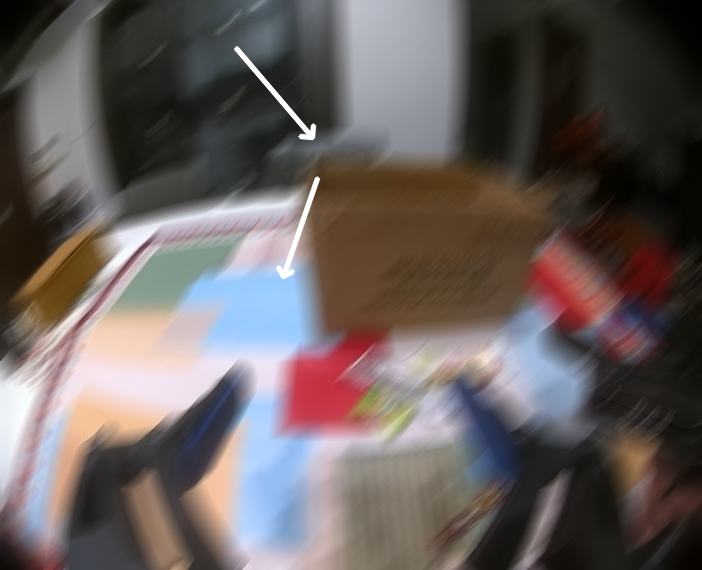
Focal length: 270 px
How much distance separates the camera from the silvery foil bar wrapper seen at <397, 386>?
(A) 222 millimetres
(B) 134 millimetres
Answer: A
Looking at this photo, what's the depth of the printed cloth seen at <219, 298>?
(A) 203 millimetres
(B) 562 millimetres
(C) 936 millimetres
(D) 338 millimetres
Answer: D
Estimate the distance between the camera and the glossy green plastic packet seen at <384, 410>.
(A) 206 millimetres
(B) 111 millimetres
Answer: A
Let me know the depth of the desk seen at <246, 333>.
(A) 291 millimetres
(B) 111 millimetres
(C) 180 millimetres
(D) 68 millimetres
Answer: A
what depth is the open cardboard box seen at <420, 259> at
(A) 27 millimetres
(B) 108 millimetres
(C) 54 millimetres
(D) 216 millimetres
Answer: D
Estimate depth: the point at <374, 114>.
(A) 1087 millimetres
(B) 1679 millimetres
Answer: A
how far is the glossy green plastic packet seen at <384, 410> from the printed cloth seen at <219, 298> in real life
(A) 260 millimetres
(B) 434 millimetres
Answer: A
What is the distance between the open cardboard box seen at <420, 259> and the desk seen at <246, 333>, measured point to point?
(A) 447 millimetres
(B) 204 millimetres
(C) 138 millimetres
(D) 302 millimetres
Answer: B
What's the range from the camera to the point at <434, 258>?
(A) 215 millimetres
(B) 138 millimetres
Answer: A
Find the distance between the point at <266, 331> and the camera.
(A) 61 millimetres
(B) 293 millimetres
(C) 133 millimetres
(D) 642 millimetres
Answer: B
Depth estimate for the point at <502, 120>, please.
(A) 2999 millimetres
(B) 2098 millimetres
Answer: B
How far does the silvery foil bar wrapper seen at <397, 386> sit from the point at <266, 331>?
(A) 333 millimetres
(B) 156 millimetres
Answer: B
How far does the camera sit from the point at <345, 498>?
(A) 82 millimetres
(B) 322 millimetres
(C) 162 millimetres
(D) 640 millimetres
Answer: C
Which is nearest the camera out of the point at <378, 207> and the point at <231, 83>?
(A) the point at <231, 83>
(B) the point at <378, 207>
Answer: B
